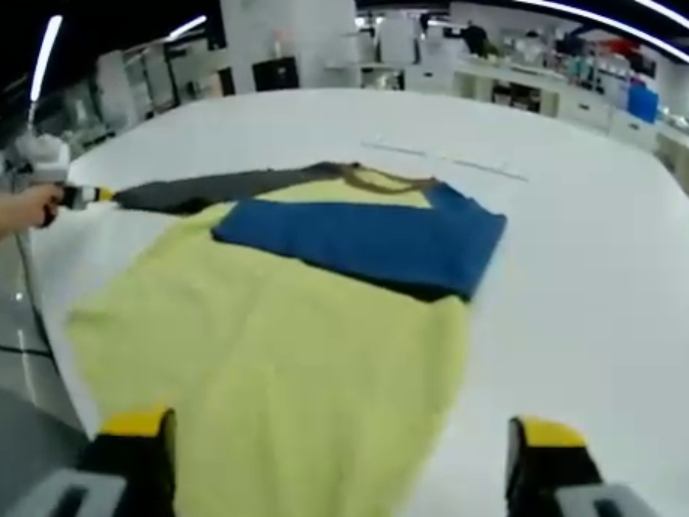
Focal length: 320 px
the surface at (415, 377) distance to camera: 0.19 m.
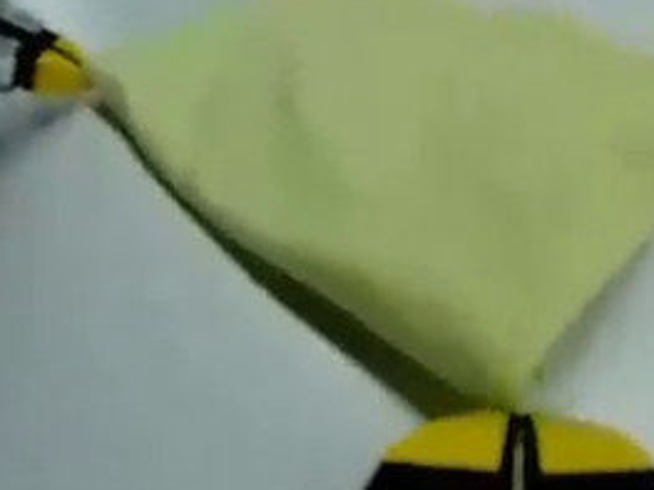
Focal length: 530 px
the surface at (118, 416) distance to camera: 0.17 m.
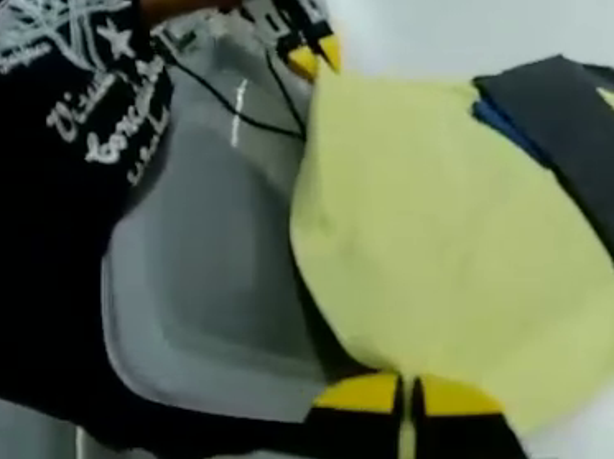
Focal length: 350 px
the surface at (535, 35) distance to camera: 0.38 m.
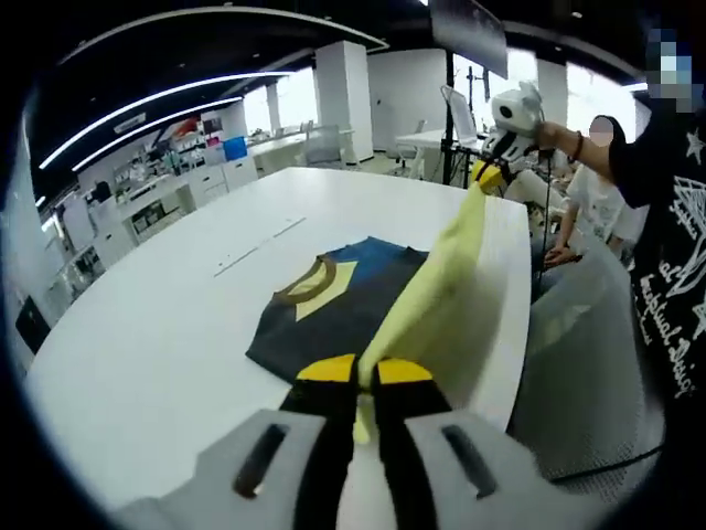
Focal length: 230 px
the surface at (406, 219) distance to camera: 0.58 m.
